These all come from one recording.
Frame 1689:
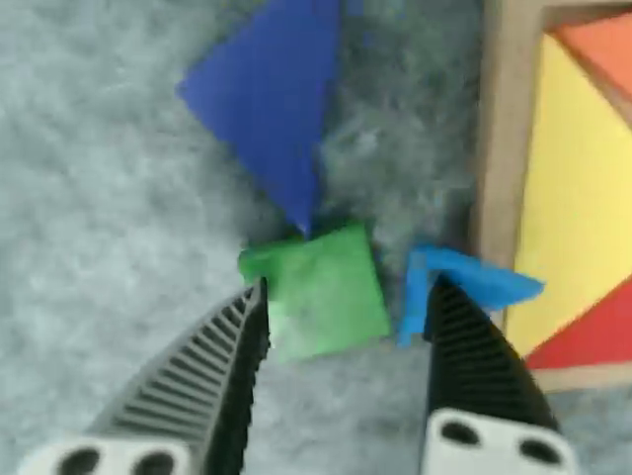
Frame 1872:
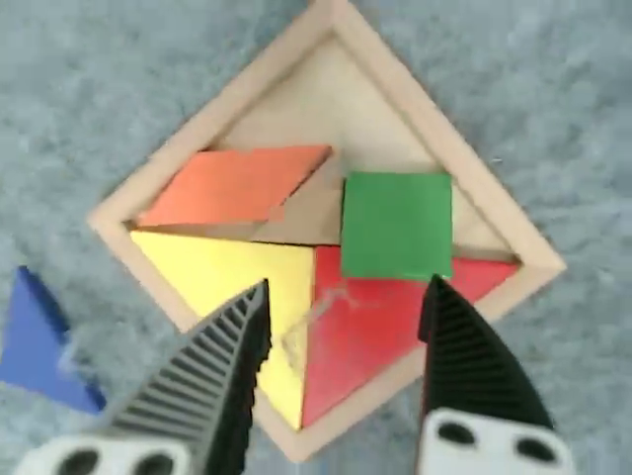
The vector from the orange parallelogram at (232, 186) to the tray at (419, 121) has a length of 0.069 meters.
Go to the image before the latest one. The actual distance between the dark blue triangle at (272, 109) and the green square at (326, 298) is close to 0.053 meters.
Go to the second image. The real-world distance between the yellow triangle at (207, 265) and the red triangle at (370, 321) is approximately 0.062 meters.
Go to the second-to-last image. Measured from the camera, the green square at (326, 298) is 0.124 meters away.
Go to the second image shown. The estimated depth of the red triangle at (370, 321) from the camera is 0.158 meters.
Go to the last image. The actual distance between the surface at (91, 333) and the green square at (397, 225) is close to 0.128 meters.
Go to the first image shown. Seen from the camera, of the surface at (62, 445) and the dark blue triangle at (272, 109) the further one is the dark blue triangle at (272, 109).
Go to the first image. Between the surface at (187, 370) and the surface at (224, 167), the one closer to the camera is the surface at (187, 370).
